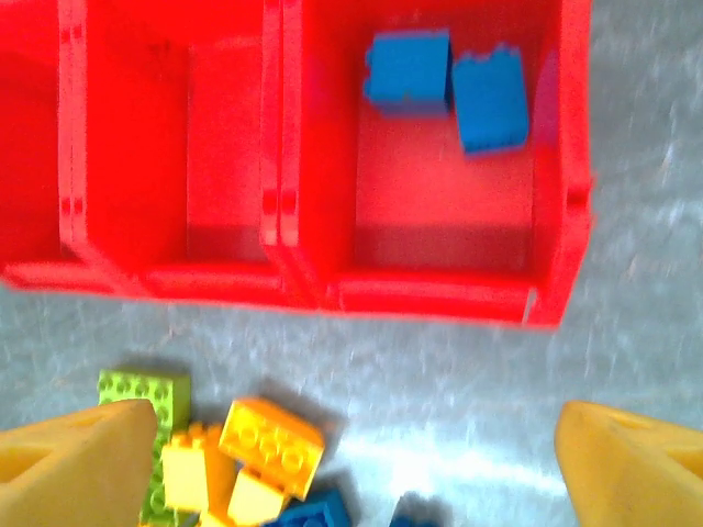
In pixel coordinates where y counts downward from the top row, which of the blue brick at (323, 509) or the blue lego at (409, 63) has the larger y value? The blue brick.
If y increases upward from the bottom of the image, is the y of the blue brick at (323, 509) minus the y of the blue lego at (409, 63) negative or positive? Negative.
